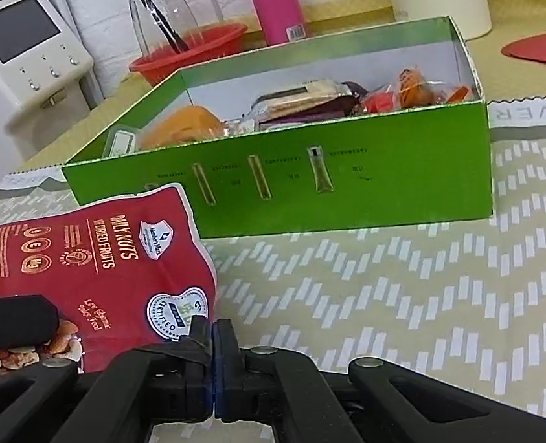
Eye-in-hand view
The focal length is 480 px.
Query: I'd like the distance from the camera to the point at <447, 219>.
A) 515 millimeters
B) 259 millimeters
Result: B
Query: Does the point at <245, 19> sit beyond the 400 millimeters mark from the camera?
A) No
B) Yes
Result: B
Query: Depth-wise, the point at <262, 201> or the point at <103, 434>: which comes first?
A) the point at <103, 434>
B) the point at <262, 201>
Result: A
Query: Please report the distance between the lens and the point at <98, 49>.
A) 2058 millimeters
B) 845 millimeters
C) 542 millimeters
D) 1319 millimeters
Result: B
